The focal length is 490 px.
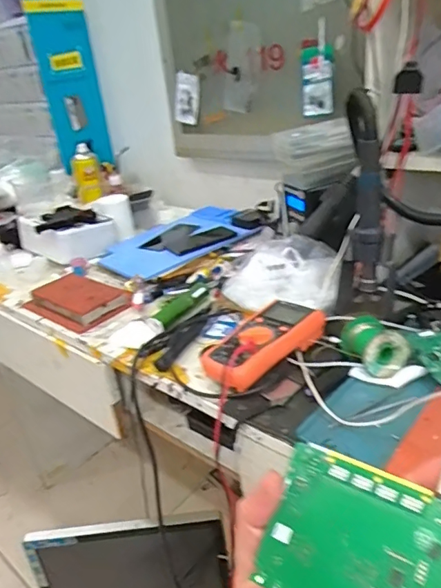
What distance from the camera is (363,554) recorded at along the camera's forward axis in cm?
26.1

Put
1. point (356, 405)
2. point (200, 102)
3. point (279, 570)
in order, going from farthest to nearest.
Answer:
1. point (200, 102)
2. point (356, 405)
3. point (279, 570)

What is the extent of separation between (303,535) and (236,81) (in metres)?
1.126

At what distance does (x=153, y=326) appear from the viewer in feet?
2.635

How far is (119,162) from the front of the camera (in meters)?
1.447

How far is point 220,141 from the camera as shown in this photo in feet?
4.398

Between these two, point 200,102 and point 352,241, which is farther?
point 200,102

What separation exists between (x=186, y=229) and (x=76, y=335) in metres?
0.496

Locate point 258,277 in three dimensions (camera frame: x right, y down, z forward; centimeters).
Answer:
(6.7, -2.8, 86.9)

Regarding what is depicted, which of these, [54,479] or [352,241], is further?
[54,479]

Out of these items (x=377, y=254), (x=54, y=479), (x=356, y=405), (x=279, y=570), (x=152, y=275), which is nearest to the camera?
(x=279, y=570)

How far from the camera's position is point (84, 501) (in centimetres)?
153.4

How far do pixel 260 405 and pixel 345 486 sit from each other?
1.118 feet

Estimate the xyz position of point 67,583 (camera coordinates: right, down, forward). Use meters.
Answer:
(-0.327, 0.618, 1.033)

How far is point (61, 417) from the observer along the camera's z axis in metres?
1.699

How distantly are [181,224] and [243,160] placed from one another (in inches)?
10.99

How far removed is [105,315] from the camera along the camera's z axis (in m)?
0.899

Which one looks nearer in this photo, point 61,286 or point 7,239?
point 61,286

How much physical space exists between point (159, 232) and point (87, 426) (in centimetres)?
83.4

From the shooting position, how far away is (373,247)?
701mm

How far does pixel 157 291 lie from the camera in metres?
0.957

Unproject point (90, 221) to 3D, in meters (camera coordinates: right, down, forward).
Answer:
(-0.307, -0.170, 1.165)

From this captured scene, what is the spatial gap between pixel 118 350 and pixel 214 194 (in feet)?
2.549
